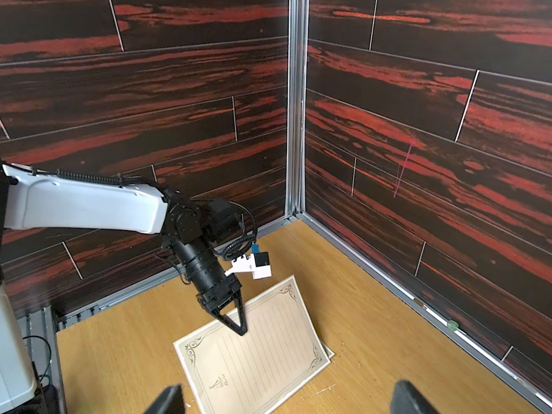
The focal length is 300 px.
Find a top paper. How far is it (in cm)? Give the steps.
Position in the image: (246, 373)
Edge pixels: (195, 398), (315, 331)
Span in the image = √((315 − 195)² + (398 − 331)²) = 137 px
Actual span ≈ 25.3 cm
Distance from the camera = focal length × actual span ÷ span in the image = 300 × 25.3 ÷ 137 = 55.4 cm
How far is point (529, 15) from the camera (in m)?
0.41
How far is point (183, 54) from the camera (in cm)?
64.7
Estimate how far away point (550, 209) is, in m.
0.46
